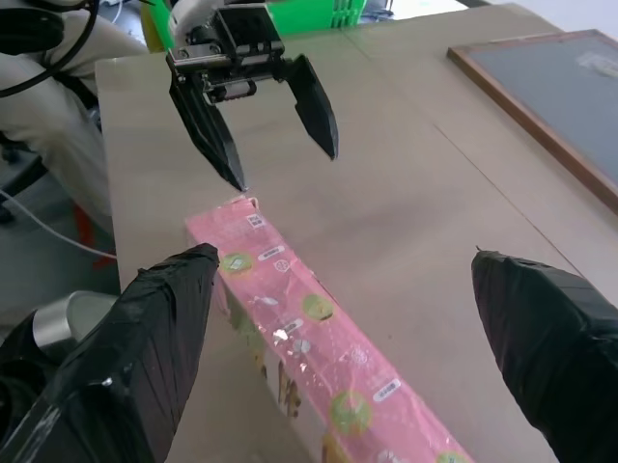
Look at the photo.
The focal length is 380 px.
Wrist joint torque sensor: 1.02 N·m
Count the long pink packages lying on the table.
One
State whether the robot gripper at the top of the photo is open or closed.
Open
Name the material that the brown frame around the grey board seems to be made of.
Wood
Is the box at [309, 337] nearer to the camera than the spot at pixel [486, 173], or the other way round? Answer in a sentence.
Measured from the camera, the closer of the spot at pixel [486, 173] and the box at [309, 337] is the box at [309, 337].
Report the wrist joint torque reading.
1.02 N·m
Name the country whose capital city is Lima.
Peru
